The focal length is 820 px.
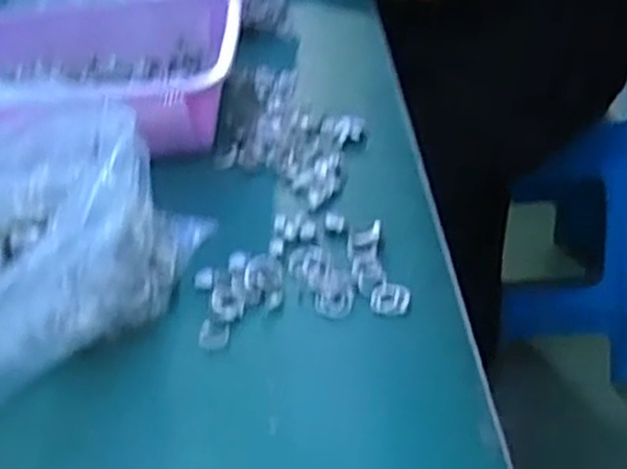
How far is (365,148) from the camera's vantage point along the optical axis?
718 mm

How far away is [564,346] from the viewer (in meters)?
1.36

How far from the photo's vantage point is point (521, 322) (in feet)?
4.54

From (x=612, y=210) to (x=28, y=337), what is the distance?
98.3cm

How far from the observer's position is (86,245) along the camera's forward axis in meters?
0.53

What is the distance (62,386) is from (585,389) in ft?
3.33

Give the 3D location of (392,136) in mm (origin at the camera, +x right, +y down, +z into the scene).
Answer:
(70, -86, 729)

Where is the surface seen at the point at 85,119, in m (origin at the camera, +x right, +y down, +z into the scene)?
(-0.164, -0.082, 0.610)

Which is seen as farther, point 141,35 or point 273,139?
point 141,35

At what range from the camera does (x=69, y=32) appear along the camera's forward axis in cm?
88.0

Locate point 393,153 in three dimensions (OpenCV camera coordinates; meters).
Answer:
(0.069, -0.069, 0.714)

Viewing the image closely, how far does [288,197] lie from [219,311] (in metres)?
0.15

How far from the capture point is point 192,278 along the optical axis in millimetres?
606

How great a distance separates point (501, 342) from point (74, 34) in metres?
0.85

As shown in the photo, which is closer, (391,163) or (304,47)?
(391,163)

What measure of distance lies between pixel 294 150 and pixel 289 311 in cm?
20.4

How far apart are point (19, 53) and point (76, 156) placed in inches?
12.85

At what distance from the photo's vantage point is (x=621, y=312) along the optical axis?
134.6 centimetres

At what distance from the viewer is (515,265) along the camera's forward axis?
1.66 m

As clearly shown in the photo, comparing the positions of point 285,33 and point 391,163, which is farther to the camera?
point 285,33

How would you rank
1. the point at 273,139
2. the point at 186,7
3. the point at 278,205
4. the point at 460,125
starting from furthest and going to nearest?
the point at 460,125 → the point at 186,7 → the point at 273,139 → the point at 278,205

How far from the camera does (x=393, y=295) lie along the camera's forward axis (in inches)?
22.00

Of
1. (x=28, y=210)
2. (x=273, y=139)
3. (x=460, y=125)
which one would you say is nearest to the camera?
(x=28, y=210)
